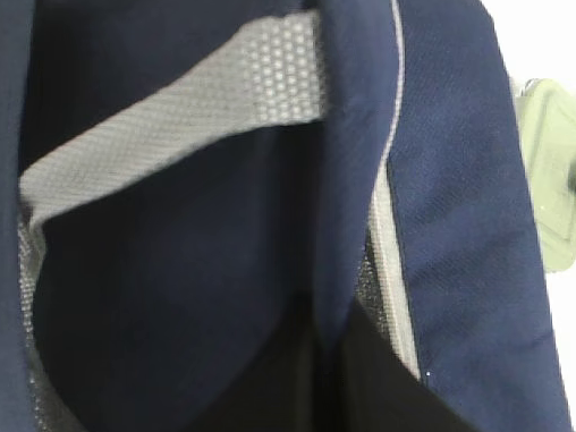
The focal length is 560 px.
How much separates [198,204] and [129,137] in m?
0.022

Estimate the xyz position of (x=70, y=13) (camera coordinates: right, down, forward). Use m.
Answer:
(-0.047, -0.045, 0.125)

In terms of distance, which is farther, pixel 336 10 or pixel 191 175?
pixel 191 175

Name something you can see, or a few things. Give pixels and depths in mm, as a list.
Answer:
- grey strap (169, 117): 104 mm

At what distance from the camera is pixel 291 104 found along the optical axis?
0.098 metres

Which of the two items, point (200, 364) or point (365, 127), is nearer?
point (365, 127)

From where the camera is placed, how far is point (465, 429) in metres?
0.070

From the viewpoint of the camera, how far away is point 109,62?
0.123m

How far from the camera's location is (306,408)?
7.5 centimetres

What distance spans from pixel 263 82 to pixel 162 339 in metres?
0.064

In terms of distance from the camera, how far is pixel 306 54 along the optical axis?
94mm

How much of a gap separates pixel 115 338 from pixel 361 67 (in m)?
0.082

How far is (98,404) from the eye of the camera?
0.132m

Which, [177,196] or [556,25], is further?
[556,25]

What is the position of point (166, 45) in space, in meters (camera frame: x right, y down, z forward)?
(-0.025, -0.036, 0.118)

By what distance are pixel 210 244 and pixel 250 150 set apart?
0.075 feet

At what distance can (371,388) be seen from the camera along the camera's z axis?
3.16 inches

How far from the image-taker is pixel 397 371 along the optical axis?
8.6cm
